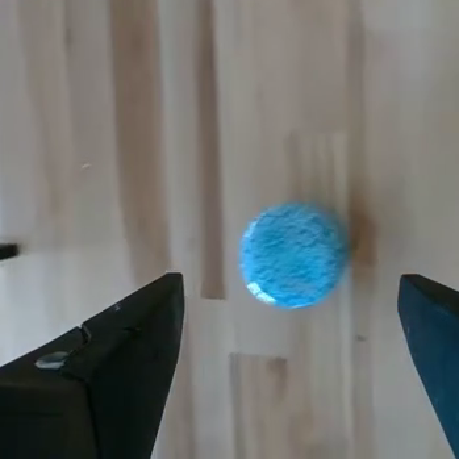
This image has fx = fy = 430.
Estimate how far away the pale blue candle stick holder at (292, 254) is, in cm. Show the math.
True size ≈ 6.5 cm
Opposite edges: (294, 201), (294, 308)
Size in the image = 308 - 201 = 107 px
Depth = focal length · true size / size in the image = 430 · 6.5 / 107 = 26.1 cm
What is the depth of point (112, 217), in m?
0.354
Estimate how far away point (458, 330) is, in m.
0.080
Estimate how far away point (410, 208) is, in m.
0.276
